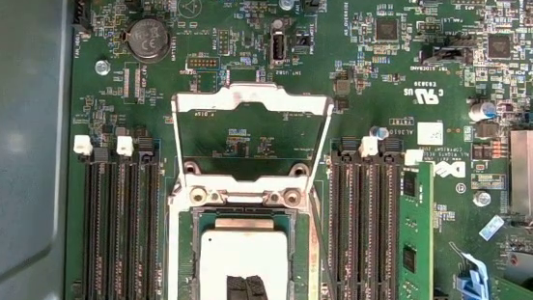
Suppose a half-photo thumbnail must exclude the part of the glossy green motherboard at pixel x=369, y=88. Which half, left or right, should it show?
left

If this photo were printed on thin paper and viewed from the back against a light, which side would the round coin battery at pixel x=149, y=39 be on, right or left?
right

Which image direction, left or right, takes a centred tool toward the glossy green motherboard at pixel x=369, y=88?
right

